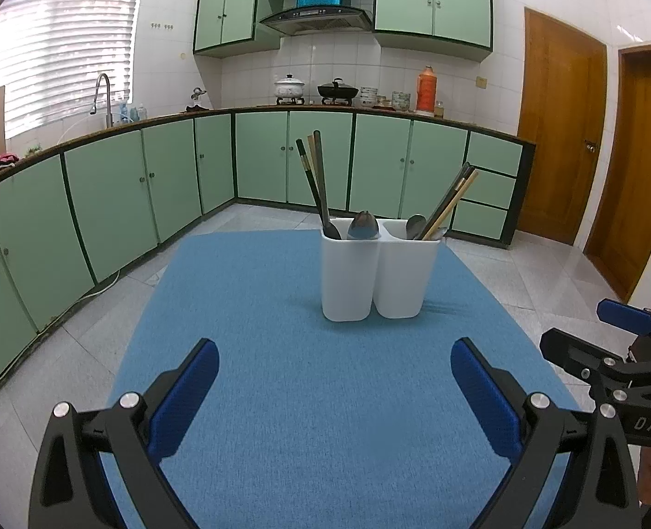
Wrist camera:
Between point <165, 239> and point <386, 434>, the one more in the foreground is point <386, 434>.
The camera sees point <173, 48> at a depth of 154cm.
Relative to the camera, point <405, 108> is deeper than point <393, 447> by 136cm.
Measured from the camera, point <432, 142> is 154cm away.
The camera is separated from point <453, 70> by 165cm.
Point <405, 108> lies at a distance from point <165, 239> of about 170cm.
